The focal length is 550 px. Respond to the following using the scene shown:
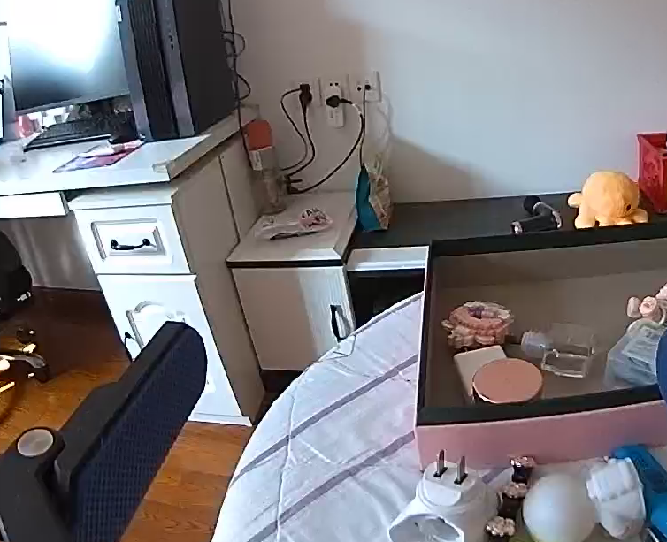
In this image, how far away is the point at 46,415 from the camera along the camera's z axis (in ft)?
5.067

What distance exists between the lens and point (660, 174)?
119.2cm

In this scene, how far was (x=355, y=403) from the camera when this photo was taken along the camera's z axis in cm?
41.7

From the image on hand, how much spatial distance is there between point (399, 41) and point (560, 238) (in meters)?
1.050

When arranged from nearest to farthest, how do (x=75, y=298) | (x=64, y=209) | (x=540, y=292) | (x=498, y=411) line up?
1. (x=498, y=411)
2. (x=540, y=292)
3. (x=64, y=209)
4. (x=75, y=298)

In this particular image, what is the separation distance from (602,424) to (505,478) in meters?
0.072

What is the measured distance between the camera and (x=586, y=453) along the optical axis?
31.9cm

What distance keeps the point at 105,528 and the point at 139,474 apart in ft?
0.045

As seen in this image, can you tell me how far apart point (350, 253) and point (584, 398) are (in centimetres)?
106.2

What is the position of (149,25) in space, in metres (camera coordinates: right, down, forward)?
(-0.457, -0.554, 1.148)

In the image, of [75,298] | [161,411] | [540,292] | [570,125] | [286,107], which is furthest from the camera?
[75,298]

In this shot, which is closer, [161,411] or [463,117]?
[161,411]

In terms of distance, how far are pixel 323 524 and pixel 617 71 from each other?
1406 millimetres

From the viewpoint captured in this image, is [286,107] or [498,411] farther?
[286,107]

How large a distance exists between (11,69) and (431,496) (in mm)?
1829

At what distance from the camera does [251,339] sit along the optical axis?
1.463 m

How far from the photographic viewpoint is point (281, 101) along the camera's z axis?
1.503 m

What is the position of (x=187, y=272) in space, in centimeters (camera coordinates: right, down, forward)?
(-33.0, 1.2, 119.9)

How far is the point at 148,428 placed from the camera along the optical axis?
3.69 inches

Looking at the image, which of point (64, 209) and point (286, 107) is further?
point (286, 107)

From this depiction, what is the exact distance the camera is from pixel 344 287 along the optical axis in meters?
1.306

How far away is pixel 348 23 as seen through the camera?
4.493 feet

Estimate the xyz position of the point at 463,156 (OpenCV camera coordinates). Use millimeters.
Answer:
(365, -321, 1473)
